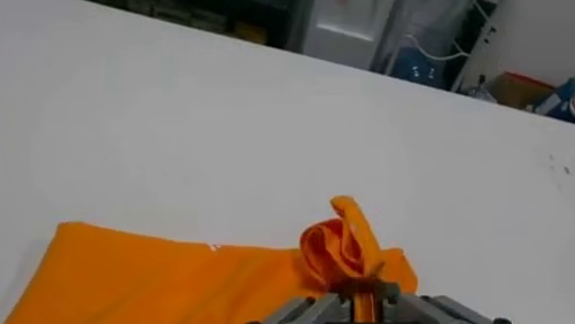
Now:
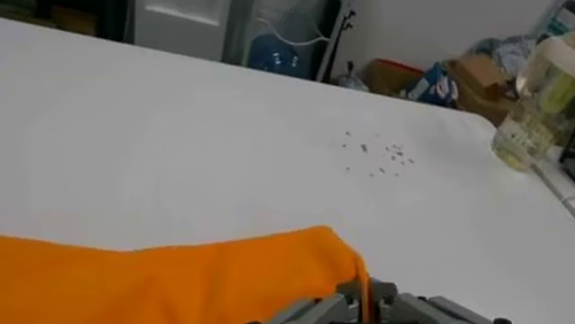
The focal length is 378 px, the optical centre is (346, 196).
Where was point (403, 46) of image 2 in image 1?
[536, 61]
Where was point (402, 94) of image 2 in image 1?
[529, 109]
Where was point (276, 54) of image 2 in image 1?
[415, 67]
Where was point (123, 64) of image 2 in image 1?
[390, 93]
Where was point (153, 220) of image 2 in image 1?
[450, 214]
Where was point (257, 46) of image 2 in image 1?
[400, 59]
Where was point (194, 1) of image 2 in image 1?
[356, 20]
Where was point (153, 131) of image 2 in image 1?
[426, 147]
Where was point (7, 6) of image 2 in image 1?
[207, 24]
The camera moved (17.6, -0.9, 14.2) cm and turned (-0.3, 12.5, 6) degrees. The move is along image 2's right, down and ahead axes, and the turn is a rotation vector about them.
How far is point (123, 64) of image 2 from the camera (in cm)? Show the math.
Match in image 1: (390, 93)
Lens distortion: small
Corrected for the turn = (390, 93) rotated by (0.3, -12.5, -6) degrees = (296, 91)
Parallax in x = 296 - 123 = 173 px
Pixels from centre = 296 - 346 = -50 px
Depth = (focal length × move right - pixels from centre × move ahead) / parallax = (378 × 17.6 - (-50) × 14.2) / 173 = (6652.8 - (-710)) / 173 = 7362.8 / 173 = 42.6 cm
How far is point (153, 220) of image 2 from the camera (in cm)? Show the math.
Match in image 1: (450, 214)
Lens distortion: small
Corrected for the turn = (450, 214) rotated by (0.3, -12.5, -6) degrees = (366, 205)
Parallax in x = 366 - 153 = 213 px
Pixels from centre = 366 - 346 = 20 px
Depth = (focal length × move right - pixels from centre × move ahead) / parallax = (378 × 17.6 - 20 × 14.2) / 213 = (6652.8 - 284) / 213 = 6368.8 / 213 = 29.9 cm
